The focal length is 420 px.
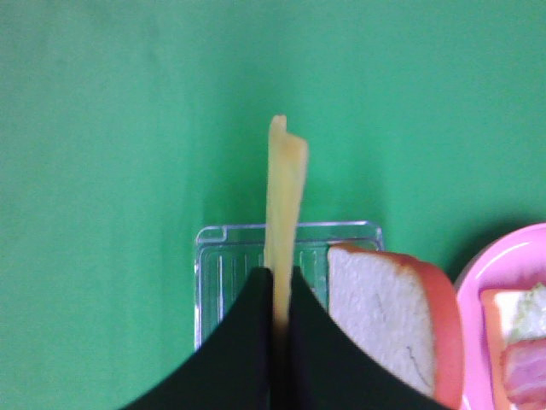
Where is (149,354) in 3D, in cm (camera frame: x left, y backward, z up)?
(9.1, -31.9, -12.7)

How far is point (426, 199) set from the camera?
0.366 metres

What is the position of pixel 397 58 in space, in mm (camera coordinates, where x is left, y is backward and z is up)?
(-112, -376, 113)

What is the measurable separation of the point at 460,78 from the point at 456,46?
30mm

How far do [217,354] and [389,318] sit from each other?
19.9cm

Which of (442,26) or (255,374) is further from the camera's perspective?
(442,26)

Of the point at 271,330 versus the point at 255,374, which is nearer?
the point at 255,374

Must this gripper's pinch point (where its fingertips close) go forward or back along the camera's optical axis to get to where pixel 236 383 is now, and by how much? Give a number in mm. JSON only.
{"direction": "back", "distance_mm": 55}

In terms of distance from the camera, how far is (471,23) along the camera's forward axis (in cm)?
39.1

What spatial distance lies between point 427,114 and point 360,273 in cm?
17.0

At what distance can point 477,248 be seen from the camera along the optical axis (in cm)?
36.8

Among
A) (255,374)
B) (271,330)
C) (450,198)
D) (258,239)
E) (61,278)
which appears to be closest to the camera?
(255,374)

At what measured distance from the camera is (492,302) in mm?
343

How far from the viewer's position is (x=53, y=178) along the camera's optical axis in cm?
32.3

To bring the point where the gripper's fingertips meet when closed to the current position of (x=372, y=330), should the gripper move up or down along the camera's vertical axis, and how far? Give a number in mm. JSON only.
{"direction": "down", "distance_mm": 60}

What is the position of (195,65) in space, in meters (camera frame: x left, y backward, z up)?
(0.062, -0.349, 0.100)

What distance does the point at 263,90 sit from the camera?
1.166ft

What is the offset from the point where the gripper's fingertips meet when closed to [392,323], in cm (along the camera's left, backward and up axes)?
(-7.1, -12.8, -4.9)

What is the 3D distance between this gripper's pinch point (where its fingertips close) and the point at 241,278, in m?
0.219

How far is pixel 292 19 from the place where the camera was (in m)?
0.365

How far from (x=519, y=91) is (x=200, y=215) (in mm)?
310

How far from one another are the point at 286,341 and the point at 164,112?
0.925 ft

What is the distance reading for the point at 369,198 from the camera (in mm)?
359

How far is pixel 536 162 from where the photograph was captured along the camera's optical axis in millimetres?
386

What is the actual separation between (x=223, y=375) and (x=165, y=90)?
0.306 metres

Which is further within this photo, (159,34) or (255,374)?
(159,34)

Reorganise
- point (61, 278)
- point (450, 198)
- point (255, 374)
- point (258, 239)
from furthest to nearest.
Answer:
1. point (450, 198)
2. point (61, 278)
3. point (258, 239)
4. point (255, 374)
